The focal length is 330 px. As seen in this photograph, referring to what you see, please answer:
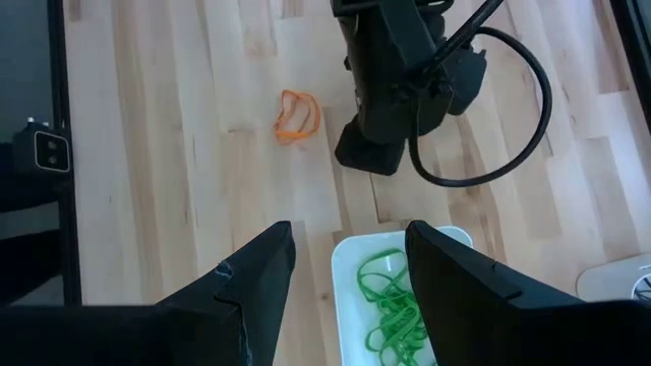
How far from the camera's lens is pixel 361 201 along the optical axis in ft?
1.32

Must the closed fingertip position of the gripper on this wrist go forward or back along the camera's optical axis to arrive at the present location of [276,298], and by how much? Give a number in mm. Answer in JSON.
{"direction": "back", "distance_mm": 26}

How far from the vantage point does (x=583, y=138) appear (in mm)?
414

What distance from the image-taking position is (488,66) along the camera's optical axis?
42.7 centimetres

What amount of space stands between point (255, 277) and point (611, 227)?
1.625 ft

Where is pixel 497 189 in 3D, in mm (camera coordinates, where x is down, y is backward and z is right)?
(9, -405, 214)

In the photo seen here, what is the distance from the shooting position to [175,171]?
0.41m

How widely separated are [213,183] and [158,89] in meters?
0.14

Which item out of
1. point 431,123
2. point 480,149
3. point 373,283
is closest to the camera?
point 431,123

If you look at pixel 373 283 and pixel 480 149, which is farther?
pixel 480 149

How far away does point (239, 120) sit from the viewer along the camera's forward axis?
0.42m

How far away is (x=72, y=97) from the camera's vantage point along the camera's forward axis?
1.382 ft

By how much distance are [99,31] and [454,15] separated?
47.2cm

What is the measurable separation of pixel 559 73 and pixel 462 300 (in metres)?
0.48

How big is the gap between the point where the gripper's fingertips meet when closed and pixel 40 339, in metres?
0.09

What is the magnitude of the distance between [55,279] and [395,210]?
0.41m

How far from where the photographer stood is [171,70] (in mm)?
426

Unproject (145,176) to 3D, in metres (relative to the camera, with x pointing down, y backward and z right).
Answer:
(-0.007, -0.408, -0.221)

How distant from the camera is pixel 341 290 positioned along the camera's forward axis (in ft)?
1.26

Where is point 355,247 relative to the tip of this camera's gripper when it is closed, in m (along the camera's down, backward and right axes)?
(0.058, -0.279, 0.026)

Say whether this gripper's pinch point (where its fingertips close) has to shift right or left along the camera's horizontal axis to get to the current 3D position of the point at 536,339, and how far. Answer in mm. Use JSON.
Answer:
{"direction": "right", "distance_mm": 24}

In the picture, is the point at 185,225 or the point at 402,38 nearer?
the point at 402,38

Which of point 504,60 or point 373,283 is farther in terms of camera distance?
point 504,60

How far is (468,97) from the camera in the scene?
28.6 cm

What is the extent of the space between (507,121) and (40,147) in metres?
0.55

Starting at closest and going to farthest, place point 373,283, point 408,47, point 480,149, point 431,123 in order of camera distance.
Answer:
point 408,47 → point 431,123 → point 373,283 → point 480,149

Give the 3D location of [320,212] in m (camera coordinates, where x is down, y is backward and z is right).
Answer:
(0.037, -0.402, -0.004)
